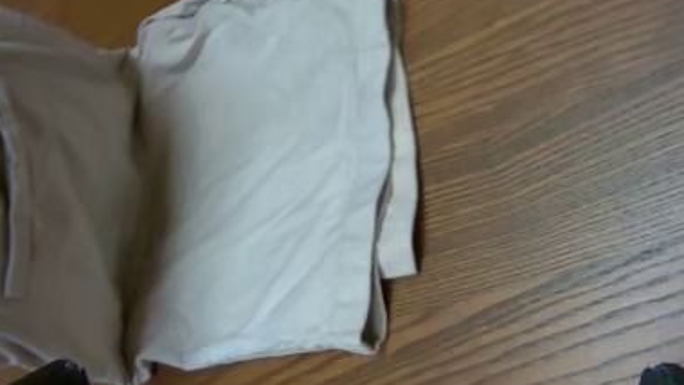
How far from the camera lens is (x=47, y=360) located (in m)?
0.371

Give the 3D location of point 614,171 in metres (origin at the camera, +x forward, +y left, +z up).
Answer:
(0.305, -0.145, 0.011)

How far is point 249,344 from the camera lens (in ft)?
1.309

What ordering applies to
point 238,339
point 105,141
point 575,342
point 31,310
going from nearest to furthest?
point 575,342, point 31,310, point 238,339, point 105,141

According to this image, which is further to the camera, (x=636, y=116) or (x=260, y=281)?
(x=260, y=281)

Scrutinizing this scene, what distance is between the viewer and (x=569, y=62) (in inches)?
13.11

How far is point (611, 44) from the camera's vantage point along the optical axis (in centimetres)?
32.1

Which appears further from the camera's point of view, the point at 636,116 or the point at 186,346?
the point at 186,346

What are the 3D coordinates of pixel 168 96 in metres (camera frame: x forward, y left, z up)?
(0.509, 0.150, 0.083)

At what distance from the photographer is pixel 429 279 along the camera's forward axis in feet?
1.168

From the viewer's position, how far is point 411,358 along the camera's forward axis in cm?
35.2

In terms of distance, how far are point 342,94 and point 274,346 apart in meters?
0.178

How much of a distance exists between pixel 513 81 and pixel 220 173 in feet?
0.775

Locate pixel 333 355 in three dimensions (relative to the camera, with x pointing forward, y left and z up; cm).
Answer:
(38.5, 0.5, -10.6)

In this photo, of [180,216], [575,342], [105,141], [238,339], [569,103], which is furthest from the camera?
[180,216]

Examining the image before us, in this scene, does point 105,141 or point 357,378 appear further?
point 105,141

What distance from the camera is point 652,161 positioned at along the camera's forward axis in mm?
295

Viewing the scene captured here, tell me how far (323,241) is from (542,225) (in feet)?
0.467

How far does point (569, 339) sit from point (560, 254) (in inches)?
1.74

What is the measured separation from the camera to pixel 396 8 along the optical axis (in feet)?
1.353

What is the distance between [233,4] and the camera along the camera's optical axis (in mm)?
478

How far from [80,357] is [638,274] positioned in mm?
349

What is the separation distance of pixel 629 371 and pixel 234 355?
25.2 cm
